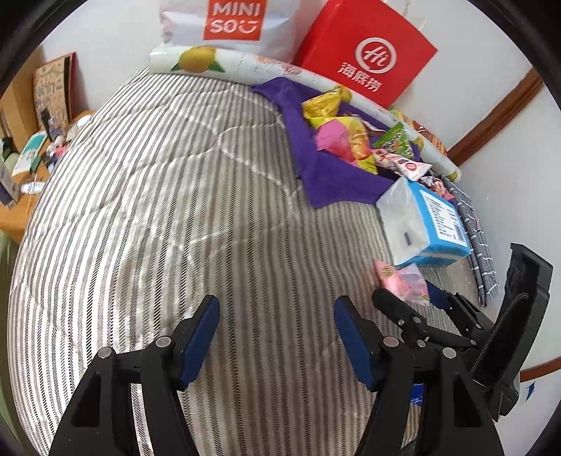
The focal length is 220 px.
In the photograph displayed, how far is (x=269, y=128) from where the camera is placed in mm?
240

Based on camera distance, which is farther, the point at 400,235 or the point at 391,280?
the point at 400,235

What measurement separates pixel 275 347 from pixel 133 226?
130 millimetres

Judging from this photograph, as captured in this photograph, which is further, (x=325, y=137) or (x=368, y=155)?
(x=368, y=155)

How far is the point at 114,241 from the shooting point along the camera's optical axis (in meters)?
0.119

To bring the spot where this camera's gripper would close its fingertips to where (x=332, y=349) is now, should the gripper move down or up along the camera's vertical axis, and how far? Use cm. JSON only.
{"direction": "down", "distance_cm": 4.4}

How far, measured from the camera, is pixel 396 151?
0.936 ft

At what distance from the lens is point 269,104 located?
0.273 metres

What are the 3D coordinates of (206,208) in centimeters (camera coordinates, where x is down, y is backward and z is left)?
(-2.7, -15.9, 5.4)

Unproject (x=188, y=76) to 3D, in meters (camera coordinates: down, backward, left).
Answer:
(-0.266, -0.244, 0.140)

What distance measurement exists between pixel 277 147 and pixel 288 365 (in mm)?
215

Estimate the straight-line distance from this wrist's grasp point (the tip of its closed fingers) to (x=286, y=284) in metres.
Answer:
0.026

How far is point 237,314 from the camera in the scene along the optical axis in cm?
13.2

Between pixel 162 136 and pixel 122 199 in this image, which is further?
pixel 162 136

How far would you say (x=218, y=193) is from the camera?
169 mm

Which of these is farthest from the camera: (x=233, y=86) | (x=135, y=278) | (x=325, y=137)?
(x=233, y=86)

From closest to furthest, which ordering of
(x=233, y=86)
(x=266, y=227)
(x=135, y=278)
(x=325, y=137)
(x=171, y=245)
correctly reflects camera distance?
(x=135, y=278) → (x=171, y=245) → (x=266, y=227) → (x=325, y=137) → (x=233, y=86)

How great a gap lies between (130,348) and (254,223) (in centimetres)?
12.8

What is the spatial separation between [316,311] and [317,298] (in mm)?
10

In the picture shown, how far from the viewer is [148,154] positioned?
0.161m

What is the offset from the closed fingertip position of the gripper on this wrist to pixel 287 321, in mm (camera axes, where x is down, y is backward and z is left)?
(18, -11, -8)

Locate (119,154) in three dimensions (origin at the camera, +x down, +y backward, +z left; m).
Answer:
(-0.083, -0.149, 0.146)

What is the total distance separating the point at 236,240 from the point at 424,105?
68.6 centimetres

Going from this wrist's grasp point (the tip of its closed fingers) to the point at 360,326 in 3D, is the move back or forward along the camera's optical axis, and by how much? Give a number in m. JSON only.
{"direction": "back", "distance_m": 0.047}

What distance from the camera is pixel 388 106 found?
1.198ft

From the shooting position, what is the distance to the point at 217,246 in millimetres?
149

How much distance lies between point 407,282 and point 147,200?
239 mm
